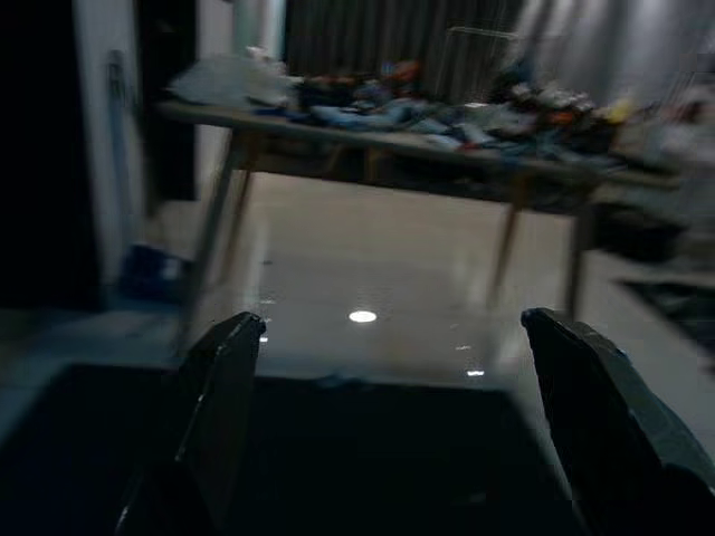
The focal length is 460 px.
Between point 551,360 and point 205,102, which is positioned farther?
point 205,102

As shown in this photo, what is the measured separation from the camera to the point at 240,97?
99.8 centimetres

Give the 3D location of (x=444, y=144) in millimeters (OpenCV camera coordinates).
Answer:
(183, -270, 1008)

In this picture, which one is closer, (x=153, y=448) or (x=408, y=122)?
(x=153, y=448)

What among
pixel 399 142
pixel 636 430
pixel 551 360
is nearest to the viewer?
pixel 636 430

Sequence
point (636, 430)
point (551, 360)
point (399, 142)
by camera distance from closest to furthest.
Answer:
point (636, 430)
point (551, 360)
point (399, 142)

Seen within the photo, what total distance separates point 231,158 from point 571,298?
3.017 feet

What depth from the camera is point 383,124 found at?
109.9cm

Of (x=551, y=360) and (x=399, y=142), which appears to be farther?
(x=399, y=142)

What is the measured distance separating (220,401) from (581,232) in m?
1.205

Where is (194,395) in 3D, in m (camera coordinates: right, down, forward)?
(-0.028, 0.022, 0.077)

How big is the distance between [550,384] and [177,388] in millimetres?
74

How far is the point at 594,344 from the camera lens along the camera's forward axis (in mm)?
84

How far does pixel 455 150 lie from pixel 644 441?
97.5 centimetres

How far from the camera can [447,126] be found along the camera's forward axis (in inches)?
44.60

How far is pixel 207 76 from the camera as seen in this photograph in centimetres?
96.3

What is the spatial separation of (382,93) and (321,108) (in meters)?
0.297

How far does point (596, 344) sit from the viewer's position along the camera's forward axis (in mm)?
84

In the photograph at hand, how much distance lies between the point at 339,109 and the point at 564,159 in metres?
0.546

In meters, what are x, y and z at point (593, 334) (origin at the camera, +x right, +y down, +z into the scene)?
(0.045, 0.013, 0.087)

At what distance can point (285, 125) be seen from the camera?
95.1cm

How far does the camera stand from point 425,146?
0.982 metres

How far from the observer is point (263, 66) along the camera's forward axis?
105.1 cm
